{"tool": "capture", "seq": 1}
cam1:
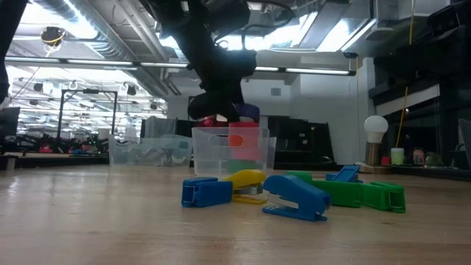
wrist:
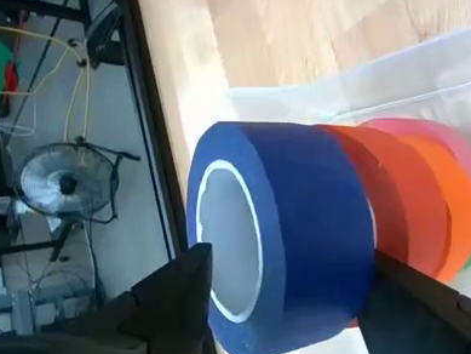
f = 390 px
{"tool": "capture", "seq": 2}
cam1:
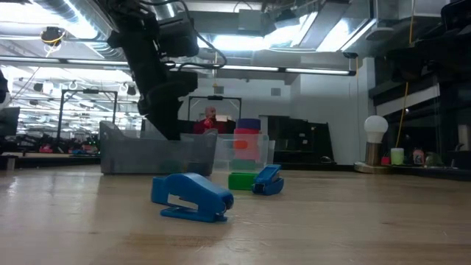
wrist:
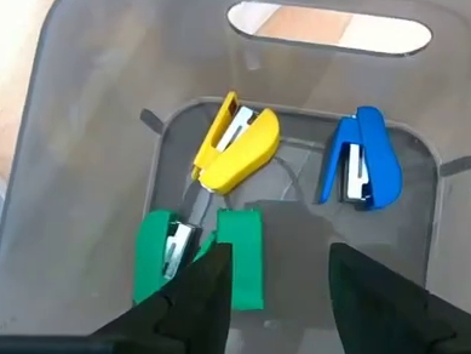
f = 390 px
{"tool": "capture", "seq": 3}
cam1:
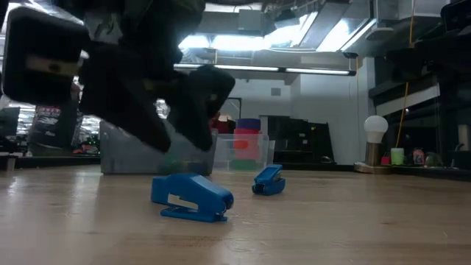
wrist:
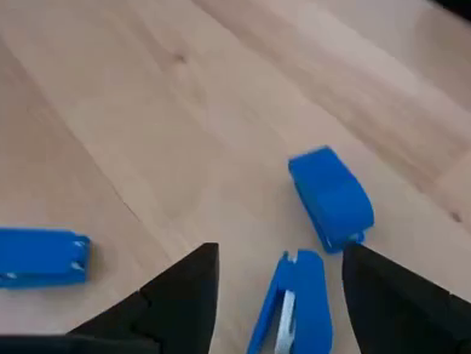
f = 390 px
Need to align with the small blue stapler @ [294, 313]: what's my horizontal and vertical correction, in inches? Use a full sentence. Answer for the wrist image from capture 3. Pointing the fingers straight at the small blue stapler @ [294, 313] calls for a shift of 0.3 inches to the right and 1.0 inches down.
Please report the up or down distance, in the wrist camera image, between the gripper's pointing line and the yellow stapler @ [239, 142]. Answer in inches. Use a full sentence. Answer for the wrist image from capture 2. According to the wrist camera, the yellow stapler @ [239, 142] sits relative to the claw's center line at 0.8 inches up.
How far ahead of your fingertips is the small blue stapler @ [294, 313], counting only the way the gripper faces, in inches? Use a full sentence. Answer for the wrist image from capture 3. Moving straight along its axis, the tool tip reaches the level of the small blue stapler @ [294, 313] after 0.4 inches.
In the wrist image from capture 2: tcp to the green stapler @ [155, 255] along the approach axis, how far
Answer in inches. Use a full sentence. The remaining forward travel before the fingers are even with the green stapler @ [155, 255] is 1.5 inches.
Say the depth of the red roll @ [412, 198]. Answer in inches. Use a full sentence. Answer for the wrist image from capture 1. The range from the camera to the red roll @ [412, 198] is 4.3 inches.
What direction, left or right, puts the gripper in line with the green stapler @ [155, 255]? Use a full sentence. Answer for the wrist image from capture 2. Relative to the gripper, the green stapler @ [155, 255] is on the left.
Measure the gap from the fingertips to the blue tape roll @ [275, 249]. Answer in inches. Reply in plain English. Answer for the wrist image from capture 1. Straight-line range from the fingertips to the blue tape roll @ [275, 249]: 1.1 inches.
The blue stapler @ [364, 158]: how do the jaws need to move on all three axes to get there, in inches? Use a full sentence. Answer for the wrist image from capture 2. I can touch the blue stapler @ [364, 158] with my fingertips by moving 1.4 inches to the right, 0.6 inches up and 2.0 inches forward.
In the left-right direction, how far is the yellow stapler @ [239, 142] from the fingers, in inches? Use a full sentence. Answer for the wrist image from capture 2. Measured left/right from the fingertips, the yellow stapler @ [239, 142] sits 0.5 inches to the left.
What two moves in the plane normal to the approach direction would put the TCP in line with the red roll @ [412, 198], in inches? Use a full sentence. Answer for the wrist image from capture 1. In the plane normal to the approach direction, the tool must move to align with the red roll @ [412, 198] by 1.5 inches to the right and 0.7 inches up.
